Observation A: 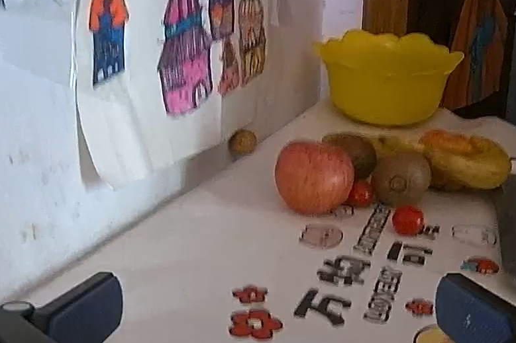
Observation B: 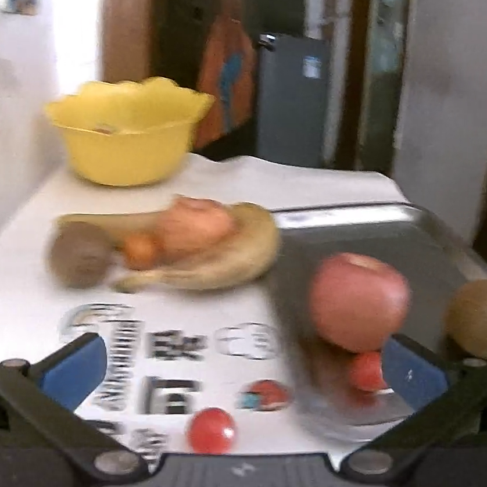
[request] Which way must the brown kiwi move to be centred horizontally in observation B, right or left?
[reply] Right
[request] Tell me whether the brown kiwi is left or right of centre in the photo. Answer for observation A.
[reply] Right
